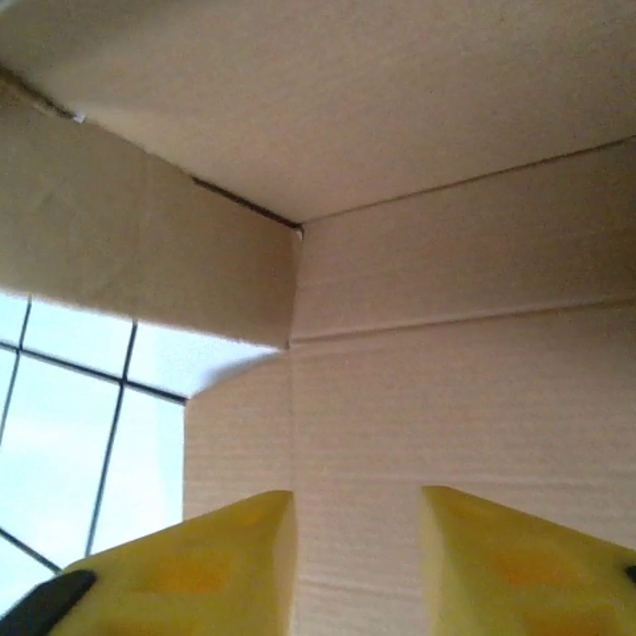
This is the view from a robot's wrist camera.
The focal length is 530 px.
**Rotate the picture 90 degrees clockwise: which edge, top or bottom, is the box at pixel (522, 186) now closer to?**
Bottom.

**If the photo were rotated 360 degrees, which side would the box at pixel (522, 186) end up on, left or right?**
Right.

